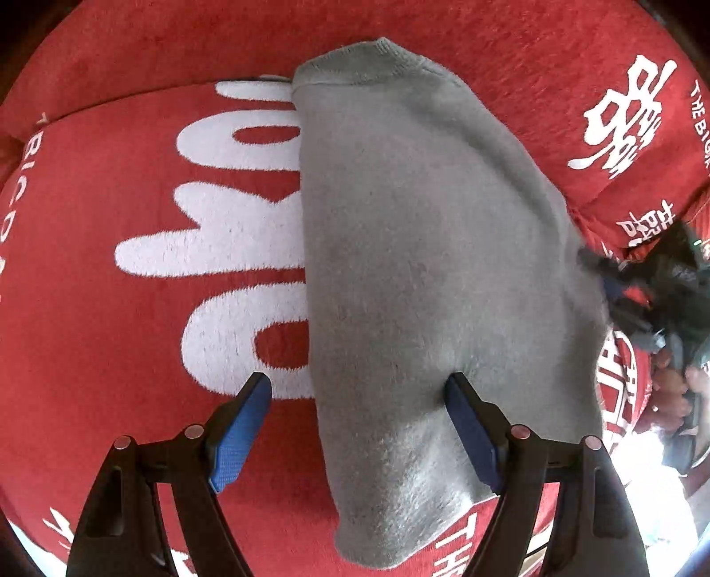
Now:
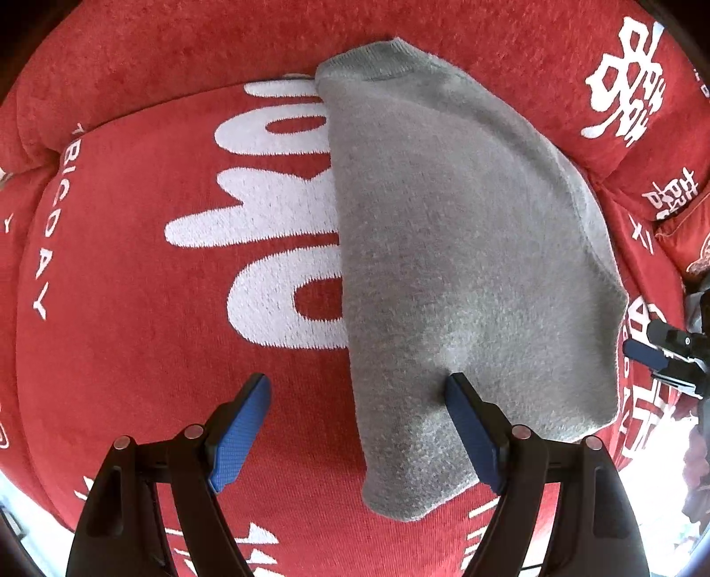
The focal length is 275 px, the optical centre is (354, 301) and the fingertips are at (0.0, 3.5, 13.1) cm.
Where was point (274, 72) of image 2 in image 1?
[248, 72]
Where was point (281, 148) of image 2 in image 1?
[247, 161]
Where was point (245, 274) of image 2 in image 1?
[201, 312]
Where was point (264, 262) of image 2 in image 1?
[221, 300]
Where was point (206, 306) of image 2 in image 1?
[158, 346]
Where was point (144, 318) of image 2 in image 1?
[92, 353]
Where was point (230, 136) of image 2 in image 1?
[194, 143]
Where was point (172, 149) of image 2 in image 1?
[130, 154]
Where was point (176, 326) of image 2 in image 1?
[126, 366]
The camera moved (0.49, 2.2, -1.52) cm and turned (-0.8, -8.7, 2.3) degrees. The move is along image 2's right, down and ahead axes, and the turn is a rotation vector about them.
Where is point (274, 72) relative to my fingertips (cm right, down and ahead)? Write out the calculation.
In image 1: (248, 72)
Lens distortion: too large to triangulate
Estimated depth ≈ 15.7 cm
Right of the camera ≈ -6.5 cm
Down from the camera ≈ -18.5 cm
Offset = (right, down, depth) - fingertips = (-6.5, -18.5, 15.7) - (0.0, 3.5, 13.1) = (-6.5, -22.0, 2.6) cm
Would closing now pinch that exact spot? no
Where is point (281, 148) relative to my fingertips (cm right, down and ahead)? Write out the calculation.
In image 1: (247, 161)
Lens distortion: too large to triangulate
Estimated depth ≈ 16.3 cm
Right of the camera ≈ -5.1 cm
Down from the camera ≈ -10.6 cm
Offset = (right, down, depth) - fingertips = (-5.1, -10.6, 16.3) - (0.0, 3.5, 13.1) = (-5.1, -14.1, 3.2) cm
Would closing now pinch that exact spot? no
